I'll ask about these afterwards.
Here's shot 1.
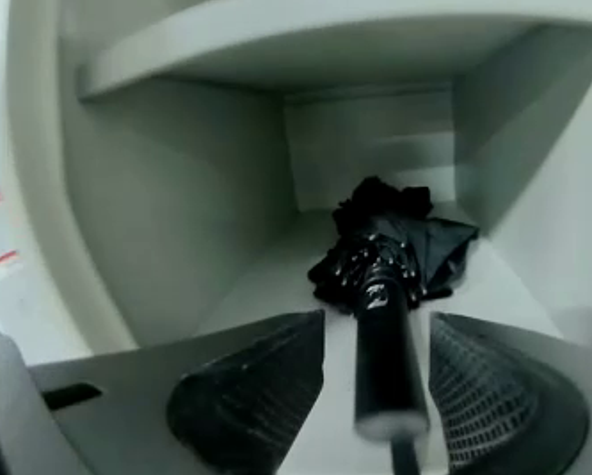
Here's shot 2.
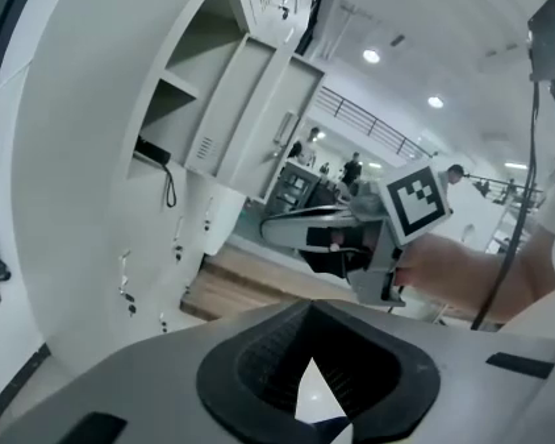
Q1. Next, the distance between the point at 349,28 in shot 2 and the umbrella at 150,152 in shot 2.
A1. 652.0 centimetres

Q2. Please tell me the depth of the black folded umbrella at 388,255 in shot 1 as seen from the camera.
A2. 19.2 centimetres

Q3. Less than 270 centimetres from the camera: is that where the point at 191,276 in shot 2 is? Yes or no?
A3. Yes

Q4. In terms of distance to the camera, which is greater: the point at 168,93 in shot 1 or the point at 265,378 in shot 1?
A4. The point at 168,93 in shot 1

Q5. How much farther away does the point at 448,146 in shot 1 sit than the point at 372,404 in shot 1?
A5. 26.9 centimetres

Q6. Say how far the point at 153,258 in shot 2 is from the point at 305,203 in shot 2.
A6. 197.3 centimetres

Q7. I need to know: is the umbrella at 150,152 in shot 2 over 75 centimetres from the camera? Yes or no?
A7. No

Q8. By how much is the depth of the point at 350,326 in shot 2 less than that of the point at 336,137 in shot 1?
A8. 35.0 centimetres

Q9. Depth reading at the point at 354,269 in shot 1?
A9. 19.9 centimetres

